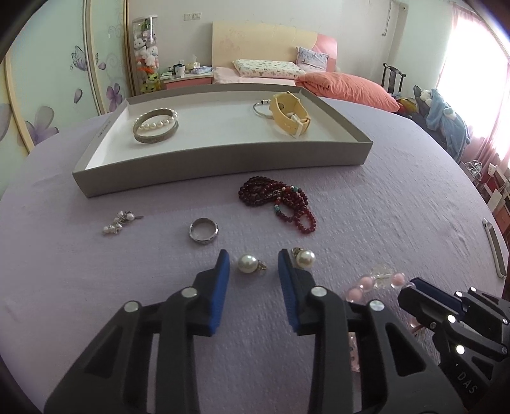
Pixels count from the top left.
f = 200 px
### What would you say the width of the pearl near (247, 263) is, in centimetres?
1.4 centimetres

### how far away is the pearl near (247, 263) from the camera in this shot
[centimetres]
12.1 centimetres

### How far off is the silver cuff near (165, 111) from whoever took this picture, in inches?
9.4 inches

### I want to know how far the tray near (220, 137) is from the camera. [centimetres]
22.5 centimetres

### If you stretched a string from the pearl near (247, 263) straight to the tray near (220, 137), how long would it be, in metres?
0.163 metres

